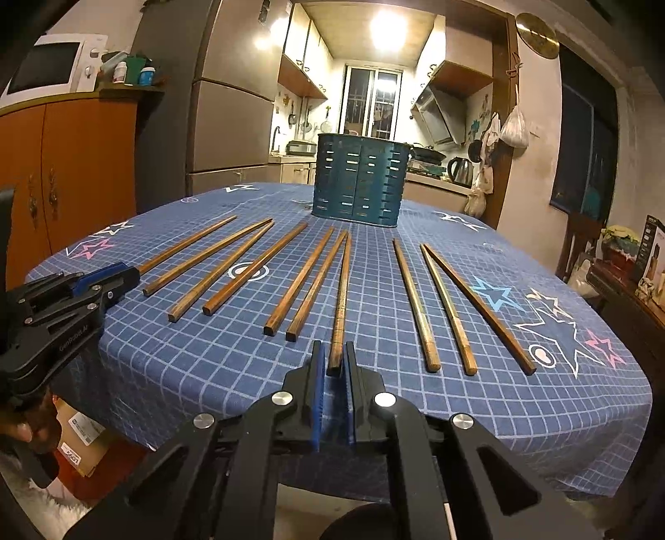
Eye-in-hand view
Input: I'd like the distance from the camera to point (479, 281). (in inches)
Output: ~10.1in
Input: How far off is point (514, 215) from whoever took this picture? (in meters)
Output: ~1.188m
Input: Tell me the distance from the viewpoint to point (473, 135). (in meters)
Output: ~1.573m
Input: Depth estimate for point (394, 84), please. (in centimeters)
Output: ~269.6cm
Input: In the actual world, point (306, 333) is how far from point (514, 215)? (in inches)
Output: ~61.7in
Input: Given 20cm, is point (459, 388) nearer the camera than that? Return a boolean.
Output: true
